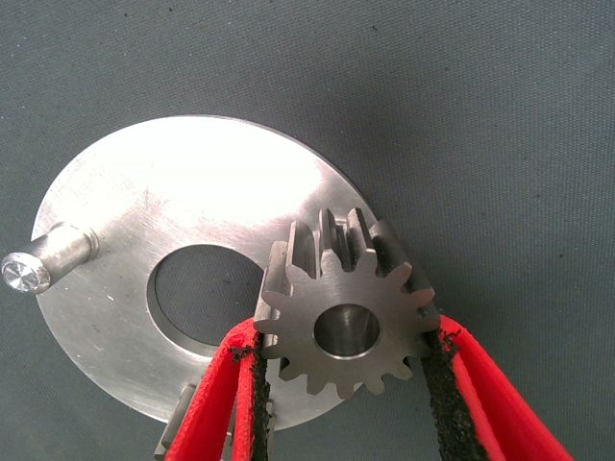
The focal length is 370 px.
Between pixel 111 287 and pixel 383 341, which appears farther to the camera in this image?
pixel 111 287

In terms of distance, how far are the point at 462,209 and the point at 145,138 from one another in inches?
4.22

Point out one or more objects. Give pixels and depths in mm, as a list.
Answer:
- plate (193,193): 121 mm
- gear (347,318): 90 mm

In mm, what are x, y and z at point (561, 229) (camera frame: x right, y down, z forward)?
(89, -3, 130)

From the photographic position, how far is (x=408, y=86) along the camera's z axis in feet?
0.372

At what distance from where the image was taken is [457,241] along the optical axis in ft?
0.435

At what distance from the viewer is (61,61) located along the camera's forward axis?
11.5 cm

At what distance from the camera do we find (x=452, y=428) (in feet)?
0.243

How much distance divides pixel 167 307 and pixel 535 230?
0.461 feet

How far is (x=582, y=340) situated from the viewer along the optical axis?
5.81 inches

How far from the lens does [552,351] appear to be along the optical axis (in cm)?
15.0

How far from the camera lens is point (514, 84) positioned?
112mm

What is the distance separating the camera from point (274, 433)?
6.79 inches

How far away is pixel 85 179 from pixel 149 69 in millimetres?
41

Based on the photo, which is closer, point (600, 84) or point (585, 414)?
point (600, 84)

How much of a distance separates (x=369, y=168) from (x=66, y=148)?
0.336 feet

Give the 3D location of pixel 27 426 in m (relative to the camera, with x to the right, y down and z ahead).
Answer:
(-0.136, 0.092, 0.177)

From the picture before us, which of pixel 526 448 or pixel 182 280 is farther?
pixel 182 280
